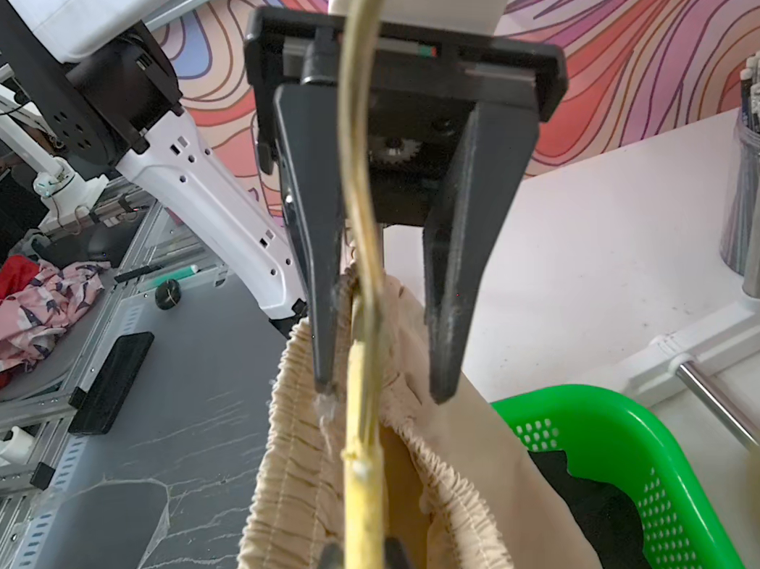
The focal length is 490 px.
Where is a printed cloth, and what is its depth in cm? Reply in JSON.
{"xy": [26, 321], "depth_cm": 102.4}
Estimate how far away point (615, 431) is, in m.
0.352
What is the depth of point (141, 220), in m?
1.193
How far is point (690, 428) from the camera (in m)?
0.408
